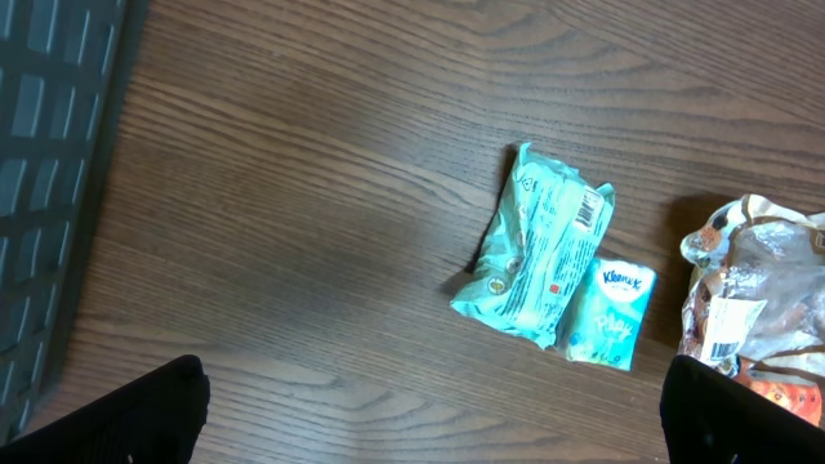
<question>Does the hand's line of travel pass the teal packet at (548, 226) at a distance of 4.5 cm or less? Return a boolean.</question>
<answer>false</answer>
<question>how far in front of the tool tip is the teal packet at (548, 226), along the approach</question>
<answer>~0.18 m</answer>
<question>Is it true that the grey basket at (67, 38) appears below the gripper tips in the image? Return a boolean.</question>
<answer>false</answer>
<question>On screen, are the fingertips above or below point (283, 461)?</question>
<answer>above</answer>
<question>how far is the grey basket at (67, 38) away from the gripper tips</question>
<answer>~0.22 m</answer>
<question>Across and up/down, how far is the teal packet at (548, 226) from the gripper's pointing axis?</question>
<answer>right by 0.09 m, down by 0.04 m</answer>
